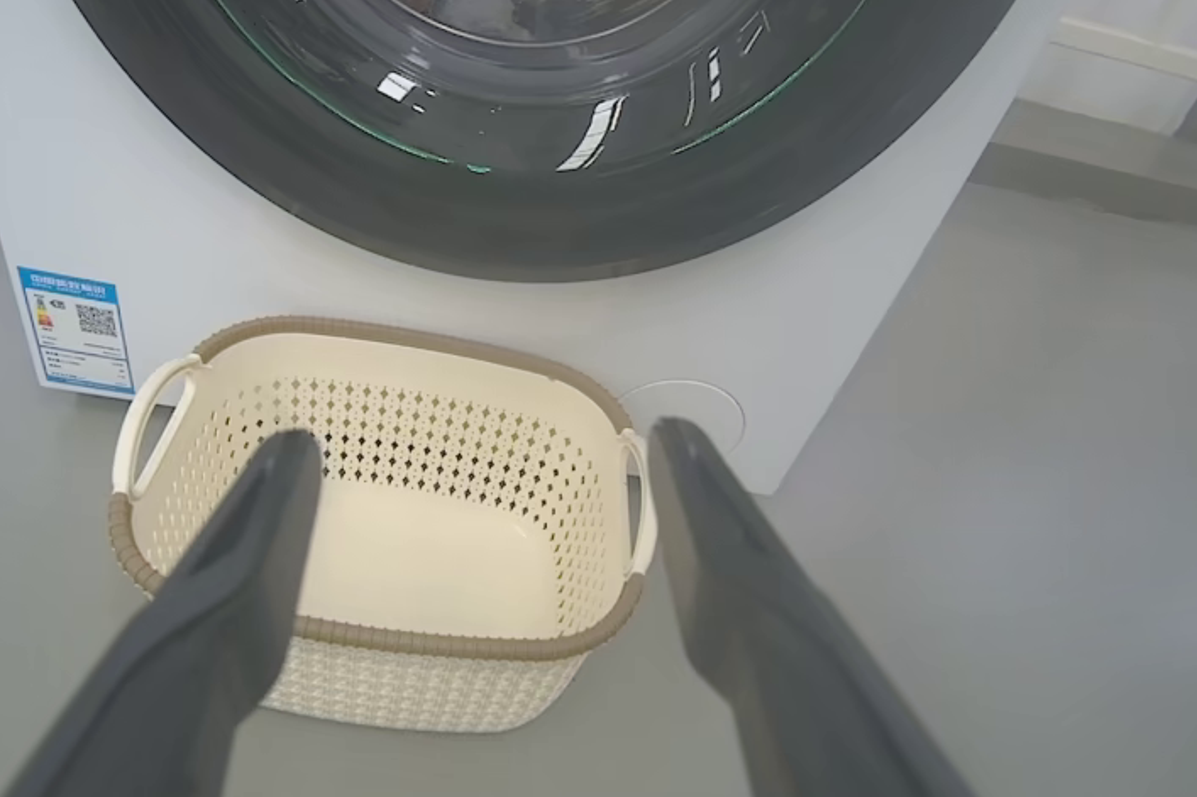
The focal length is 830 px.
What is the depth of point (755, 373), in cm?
56.2
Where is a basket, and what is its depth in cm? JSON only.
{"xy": [474, 566], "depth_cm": 56.9}
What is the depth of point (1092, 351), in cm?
94.1
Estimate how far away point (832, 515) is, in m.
0.66
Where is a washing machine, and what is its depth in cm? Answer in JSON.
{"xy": [496, 16], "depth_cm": 45.1}
